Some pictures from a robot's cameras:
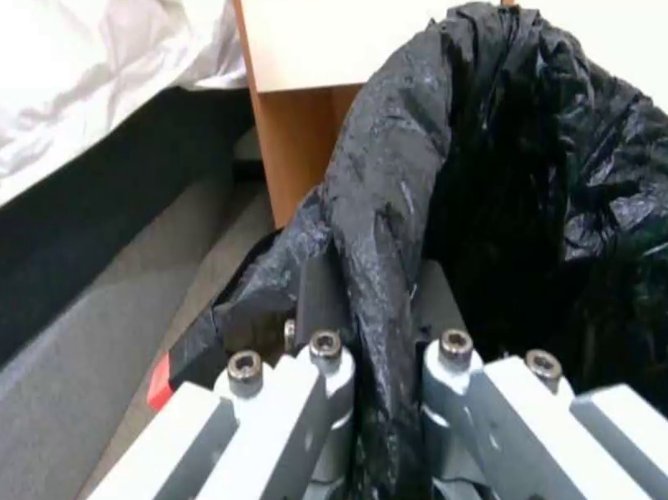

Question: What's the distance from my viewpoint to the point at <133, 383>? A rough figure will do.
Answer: 596 mm

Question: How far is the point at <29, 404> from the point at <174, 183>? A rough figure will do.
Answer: 318 mm

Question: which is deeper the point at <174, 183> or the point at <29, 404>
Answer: the point at <174, 183>

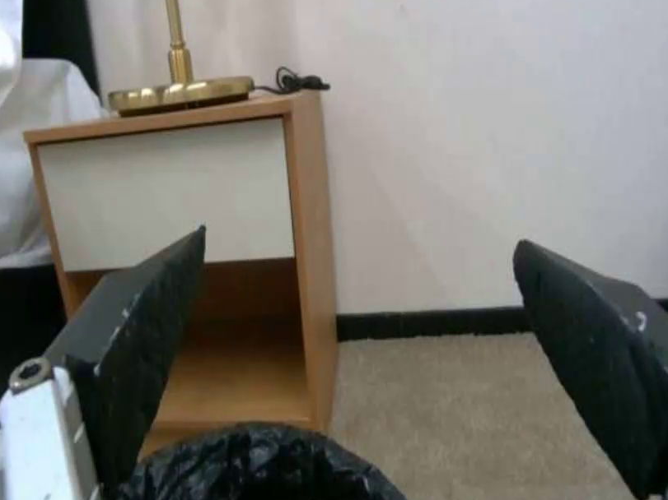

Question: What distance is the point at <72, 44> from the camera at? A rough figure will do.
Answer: 828 mm

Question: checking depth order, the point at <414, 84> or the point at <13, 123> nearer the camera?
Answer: the point at <13, 123>

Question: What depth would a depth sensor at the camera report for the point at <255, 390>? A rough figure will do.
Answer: 716 mm

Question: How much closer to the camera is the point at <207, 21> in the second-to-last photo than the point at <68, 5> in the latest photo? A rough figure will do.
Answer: 168 mm

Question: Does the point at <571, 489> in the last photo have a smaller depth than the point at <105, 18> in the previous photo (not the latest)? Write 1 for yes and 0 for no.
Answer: 0

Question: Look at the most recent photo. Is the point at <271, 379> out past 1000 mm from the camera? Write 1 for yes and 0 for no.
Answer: 0

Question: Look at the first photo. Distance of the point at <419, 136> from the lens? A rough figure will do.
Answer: 131 mm

